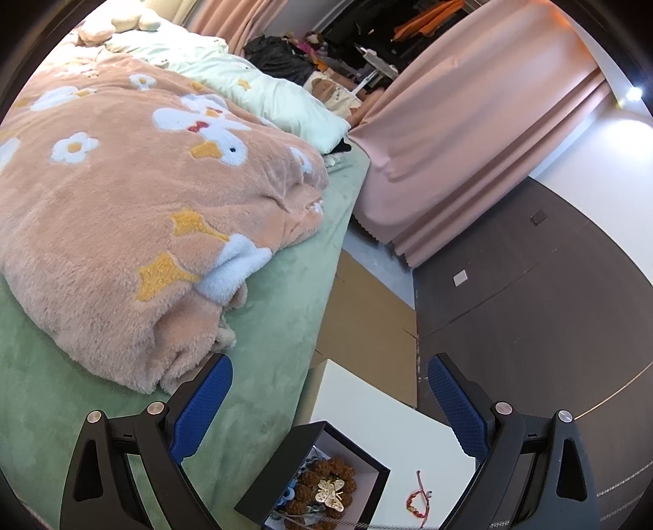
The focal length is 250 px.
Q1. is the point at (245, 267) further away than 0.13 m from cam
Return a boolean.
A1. True

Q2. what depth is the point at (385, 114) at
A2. ~112 cm

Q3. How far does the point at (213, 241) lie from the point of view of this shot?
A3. ~22 cm

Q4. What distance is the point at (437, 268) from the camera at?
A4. ~160 cm

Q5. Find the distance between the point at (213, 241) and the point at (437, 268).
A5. ~163 cm

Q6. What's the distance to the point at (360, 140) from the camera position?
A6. ~125 cm

